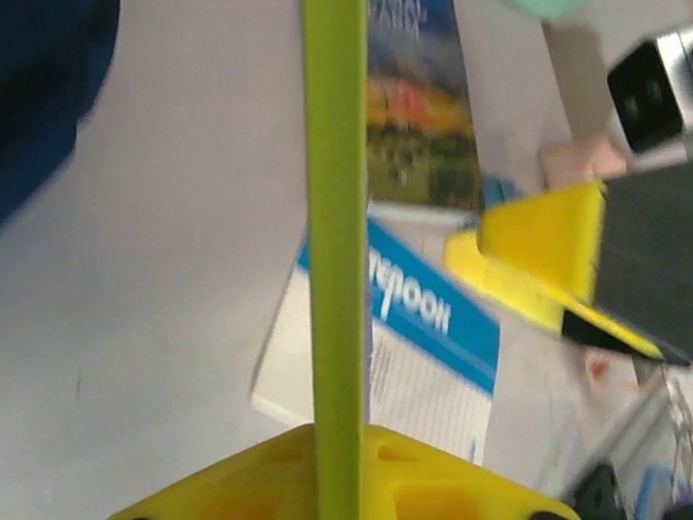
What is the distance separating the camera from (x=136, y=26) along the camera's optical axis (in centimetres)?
26.6

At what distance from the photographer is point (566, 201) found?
160 millimetres

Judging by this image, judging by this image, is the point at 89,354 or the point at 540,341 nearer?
the point at 89,354

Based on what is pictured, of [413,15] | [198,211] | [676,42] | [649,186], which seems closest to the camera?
[649,186]

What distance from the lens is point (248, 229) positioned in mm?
295

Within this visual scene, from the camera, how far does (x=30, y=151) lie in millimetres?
174

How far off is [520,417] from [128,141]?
35.4cm

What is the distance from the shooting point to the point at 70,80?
18.7 cm

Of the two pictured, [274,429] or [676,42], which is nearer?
[676,42]

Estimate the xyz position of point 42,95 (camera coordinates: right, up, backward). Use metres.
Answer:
(-0.098, 0.053, -0.177)

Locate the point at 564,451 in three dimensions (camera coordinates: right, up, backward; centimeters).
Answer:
(18.7, -16.5, -49.0)

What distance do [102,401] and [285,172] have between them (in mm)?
154

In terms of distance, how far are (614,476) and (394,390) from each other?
0.32m

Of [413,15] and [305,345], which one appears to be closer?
[305,345]

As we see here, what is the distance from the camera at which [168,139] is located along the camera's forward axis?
0.27 meters

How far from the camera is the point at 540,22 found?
60.6 cm

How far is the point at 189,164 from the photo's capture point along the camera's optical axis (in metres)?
0.28

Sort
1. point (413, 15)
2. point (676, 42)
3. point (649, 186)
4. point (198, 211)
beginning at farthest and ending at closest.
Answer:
point (413, 15)
point (198, 211)
point (676, 42)
point (649, 186)

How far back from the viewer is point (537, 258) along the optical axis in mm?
165

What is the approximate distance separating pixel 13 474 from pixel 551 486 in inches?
15.93

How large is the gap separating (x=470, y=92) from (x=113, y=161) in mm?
325

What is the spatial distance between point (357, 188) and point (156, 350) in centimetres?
22.3

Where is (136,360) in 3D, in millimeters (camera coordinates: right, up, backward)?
(-91, -44, -243)
